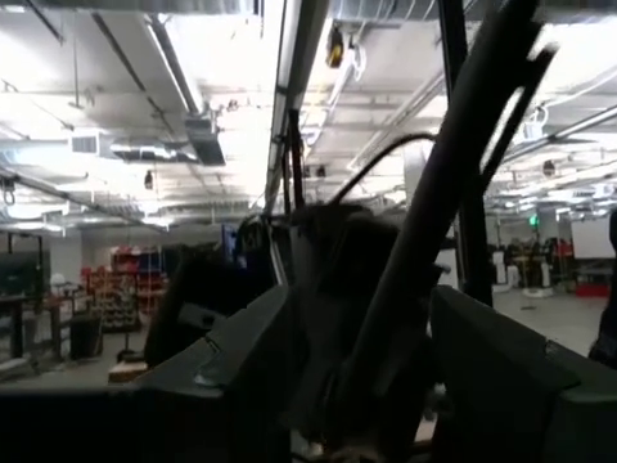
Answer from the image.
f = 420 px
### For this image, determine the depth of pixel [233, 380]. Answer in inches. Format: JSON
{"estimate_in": 2.4}

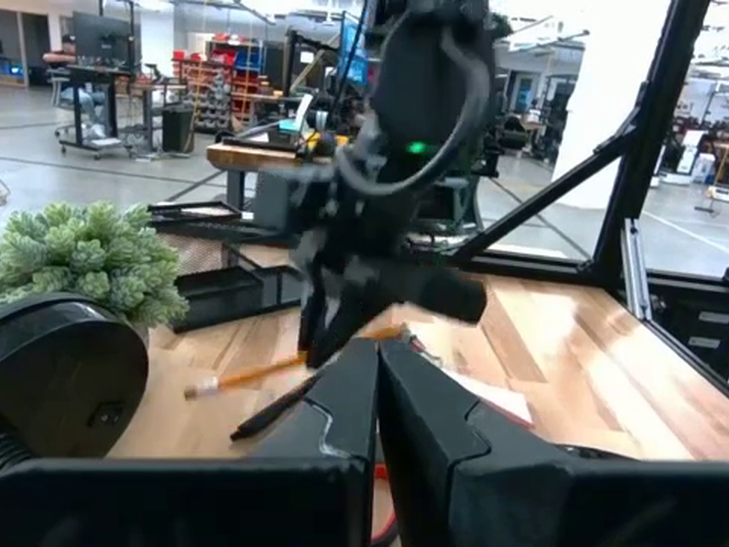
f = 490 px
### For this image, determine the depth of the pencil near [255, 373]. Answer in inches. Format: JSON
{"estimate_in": 16.4}

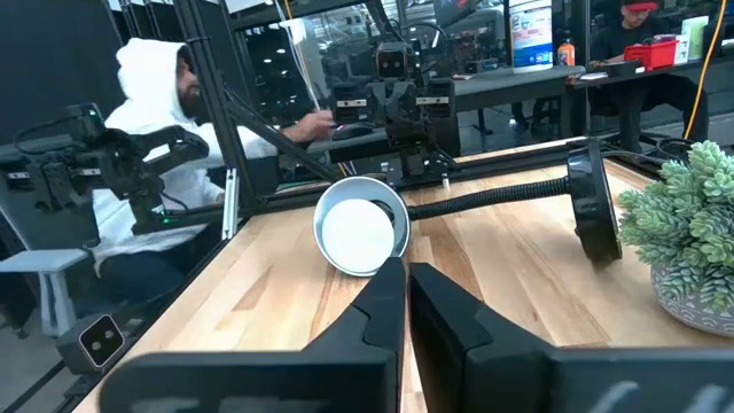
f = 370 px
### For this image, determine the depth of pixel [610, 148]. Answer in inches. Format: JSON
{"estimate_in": 28.1}

